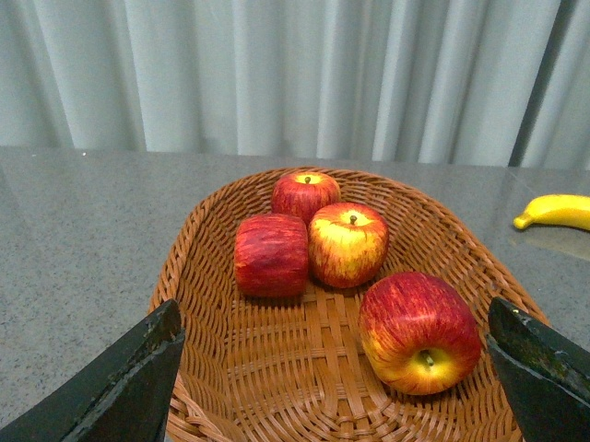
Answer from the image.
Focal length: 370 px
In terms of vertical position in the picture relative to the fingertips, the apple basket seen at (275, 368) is further down.
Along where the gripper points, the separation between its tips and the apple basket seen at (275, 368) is 89 mm.
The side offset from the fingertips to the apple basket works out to 22 mm left.
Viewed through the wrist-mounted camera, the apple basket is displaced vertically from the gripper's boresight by 138 mm down.
